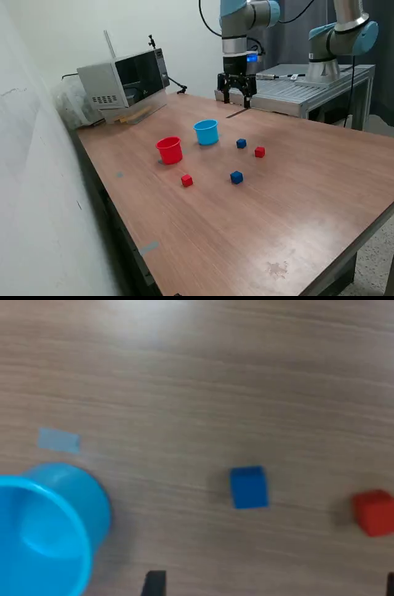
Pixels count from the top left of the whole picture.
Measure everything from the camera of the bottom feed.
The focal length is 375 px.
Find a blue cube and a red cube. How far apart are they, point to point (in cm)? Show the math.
Blue cube: pixel (249, 487), depth ≈ 27.7 cm
Red cube: pixel (374, 513), depth ≈ 27.7 cm
Gap across the image ≈ 9.2 cm
Depth gap = 27.7 - 27.7 = 0.0 cm
Straight-line distance = sqrt(gap across the image^2 + depth gap^2) = sqrt(9.2^2 + 0.0^2) = 9.2 cm
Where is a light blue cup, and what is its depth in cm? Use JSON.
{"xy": [43, 529], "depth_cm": 31.7}
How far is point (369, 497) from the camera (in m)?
0.290
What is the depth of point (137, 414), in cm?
29.9
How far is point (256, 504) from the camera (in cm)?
27.8
